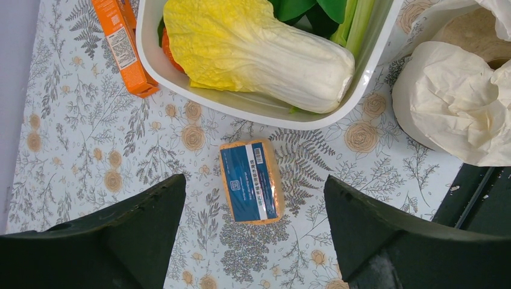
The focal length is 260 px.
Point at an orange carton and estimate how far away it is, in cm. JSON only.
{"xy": [114, 11], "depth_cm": 37.4}
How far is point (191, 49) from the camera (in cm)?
28.0
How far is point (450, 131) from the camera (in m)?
0.19
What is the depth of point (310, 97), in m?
0.25
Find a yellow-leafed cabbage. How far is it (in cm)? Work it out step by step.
Pixel: (240, 52)
Endpoints: (167, 30), (353, 69)
Span in pixels = √((353 − 167)² + (69 − 30)²) = 190 px
True span ≈ 20.2 cm
Distance = focal length × true span ÷ span in pixels = 260 × 20.2 ÷ 190 = 27.6 cm
